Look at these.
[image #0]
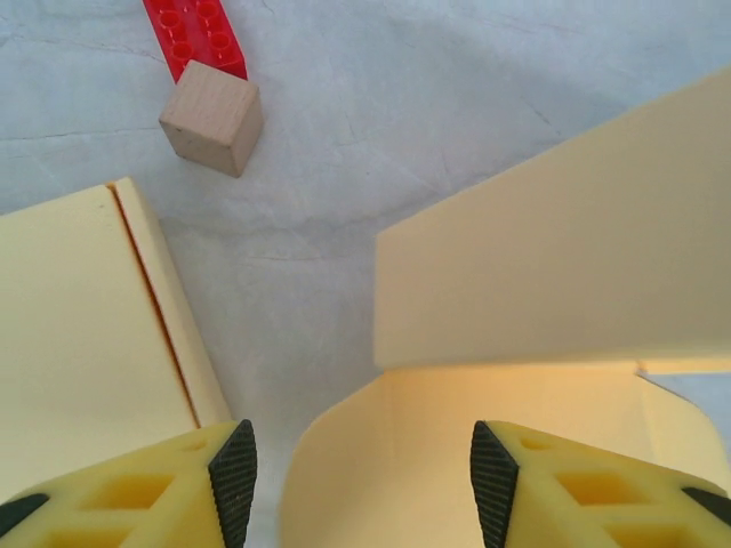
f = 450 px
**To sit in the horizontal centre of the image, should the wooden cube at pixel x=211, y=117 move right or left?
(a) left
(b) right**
b

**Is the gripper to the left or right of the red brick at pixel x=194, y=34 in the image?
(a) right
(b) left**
a

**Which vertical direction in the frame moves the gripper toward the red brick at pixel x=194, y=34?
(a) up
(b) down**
a

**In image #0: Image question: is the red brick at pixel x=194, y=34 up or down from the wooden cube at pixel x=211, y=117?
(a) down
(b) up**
b

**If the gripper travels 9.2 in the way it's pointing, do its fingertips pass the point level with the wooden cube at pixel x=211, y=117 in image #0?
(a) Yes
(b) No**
a

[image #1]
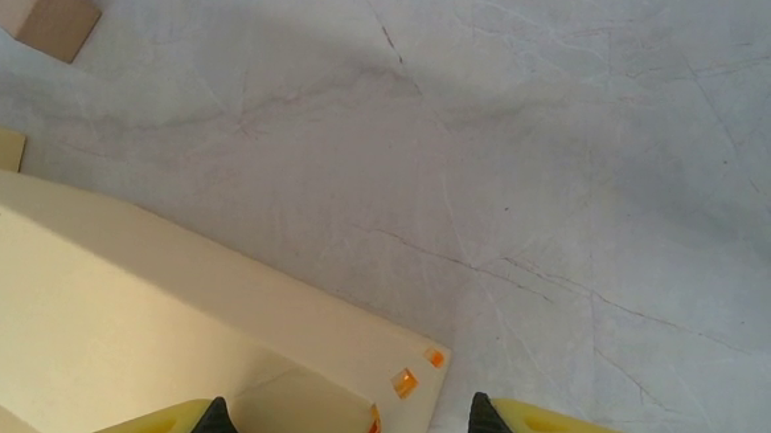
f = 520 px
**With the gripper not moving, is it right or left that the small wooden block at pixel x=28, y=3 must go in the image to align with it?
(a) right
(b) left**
a

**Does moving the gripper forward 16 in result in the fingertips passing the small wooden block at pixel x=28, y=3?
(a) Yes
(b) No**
a

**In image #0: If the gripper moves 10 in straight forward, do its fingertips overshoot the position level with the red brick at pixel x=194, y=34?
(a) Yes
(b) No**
a

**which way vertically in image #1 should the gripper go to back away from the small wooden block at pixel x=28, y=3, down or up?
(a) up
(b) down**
b

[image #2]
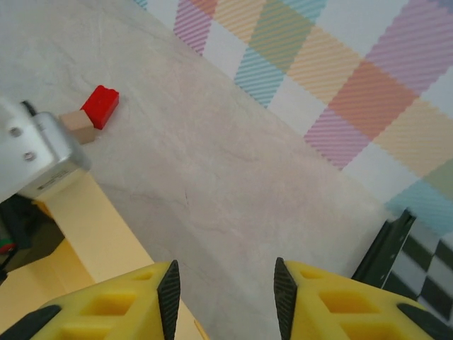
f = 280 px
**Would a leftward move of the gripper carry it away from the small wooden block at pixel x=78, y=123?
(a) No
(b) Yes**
a

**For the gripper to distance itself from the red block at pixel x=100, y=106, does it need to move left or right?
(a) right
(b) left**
a

